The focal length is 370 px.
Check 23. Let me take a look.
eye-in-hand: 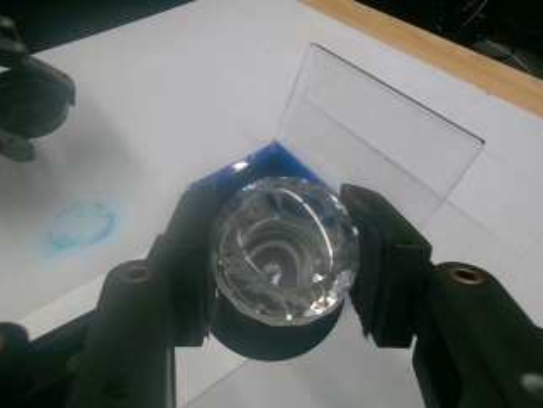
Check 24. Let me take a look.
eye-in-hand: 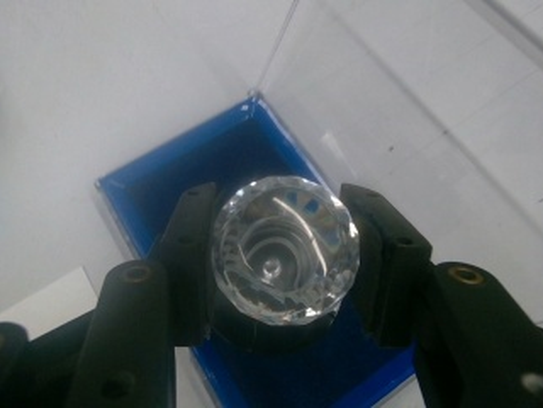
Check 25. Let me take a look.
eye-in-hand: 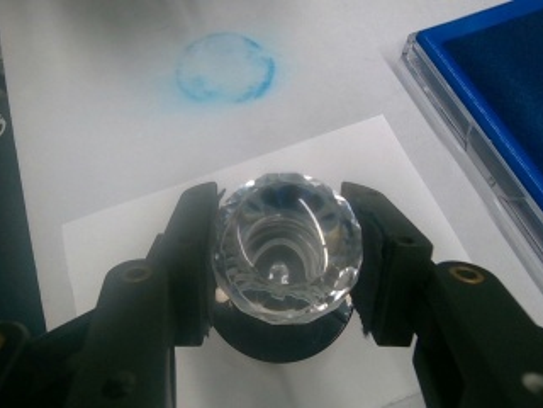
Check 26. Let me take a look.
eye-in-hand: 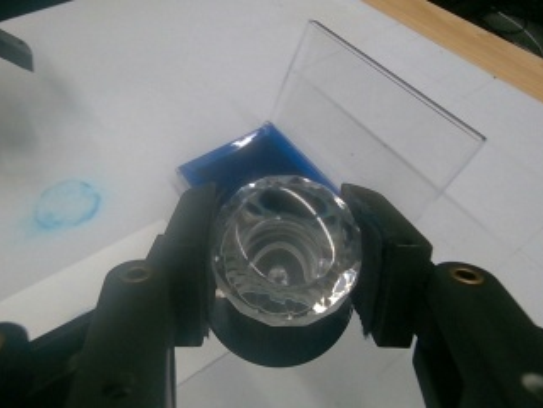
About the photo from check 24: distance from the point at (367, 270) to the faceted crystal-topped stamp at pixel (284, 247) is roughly 0.020 m
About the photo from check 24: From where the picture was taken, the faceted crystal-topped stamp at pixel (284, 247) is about 0.086 m away.
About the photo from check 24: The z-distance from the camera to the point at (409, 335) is 0.082 m.
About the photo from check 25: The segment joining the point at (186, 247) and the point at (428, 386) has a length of 0.053 m.
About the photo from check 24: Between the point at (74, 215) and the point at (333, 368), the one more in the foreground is the point at (333, 368).
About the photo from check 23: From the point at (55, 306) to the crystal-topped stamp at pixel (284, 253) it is 0.213 m.
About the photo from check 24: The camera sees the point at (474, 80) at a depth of 0.204 m.
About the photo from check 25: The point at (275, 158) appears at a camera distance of 0.161 m.
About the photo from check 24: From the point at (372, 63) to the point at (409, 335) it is 0.163 m.
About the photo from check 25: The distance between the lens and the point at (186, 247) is 0.075 m.
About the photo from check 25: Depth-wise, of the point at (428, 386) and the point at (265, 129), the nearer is the point at (428, 386).
